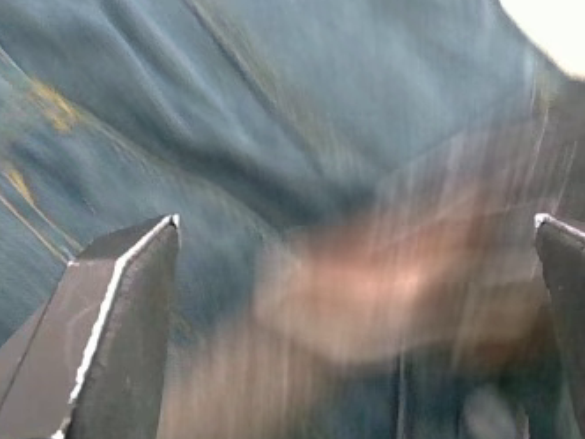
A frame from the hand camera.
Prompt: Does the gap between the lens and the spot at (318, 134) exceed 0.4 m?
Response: No

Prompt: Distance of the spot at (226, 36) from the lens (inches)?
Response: Looks like 9.6 in.

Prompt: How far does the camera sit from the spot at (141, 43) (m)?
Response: Somewhere near 0.224 m.

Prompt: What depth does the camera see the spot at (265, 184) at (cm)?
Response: Approximately 21.7 cm.

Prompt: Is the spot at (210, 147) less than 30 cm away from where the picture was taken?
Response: Yes

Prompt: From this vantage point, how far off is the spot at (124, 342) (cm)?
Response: It's roughly 7.7 cm from the lens.

